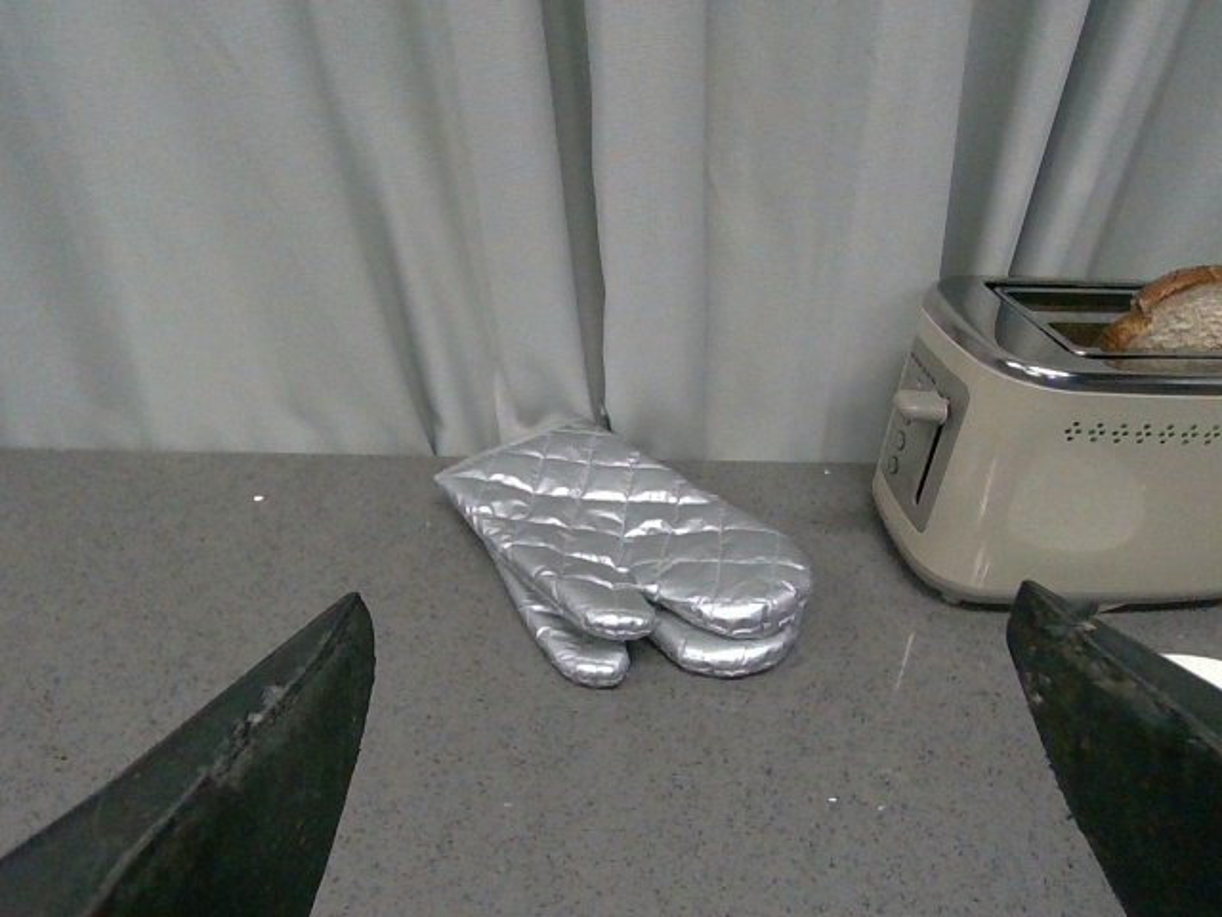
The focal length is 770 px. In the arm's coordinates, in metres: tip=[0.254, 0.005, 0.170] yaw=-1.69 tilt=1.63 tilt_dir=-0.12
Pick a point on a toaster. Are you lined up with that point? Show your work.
Toaster: at (1051, 459)
Spot straight below the gripper: below the image
Error right in the image ~ 0.253 m
Error up in the image ~ 0.317 m
Image right, in the arm's axes = (cos(yaw), sin(yaw)) = (cos(-1.69), sin(-1.69)) = (-0.119, -0.993)
Image up, in the arm's axes = (-sin(yaw), cos(yaw)) = (0.993, -0.119)
Move = error right * image right + error up * image up = 0.253 * (-0.119, -0.993) + 0.317 * (0.993, -0.119) = (0.285, -0.289) m
New position = tip + move = (0.254, 0.005) + (0.285, -0.289) = (0.539, -0.284) m
Length of the move = sqrt(0.285**2 + (-0.289)**2) = 0.406 m
Lined up (within 0.02 m)? 0.406 >= 0.02, so no
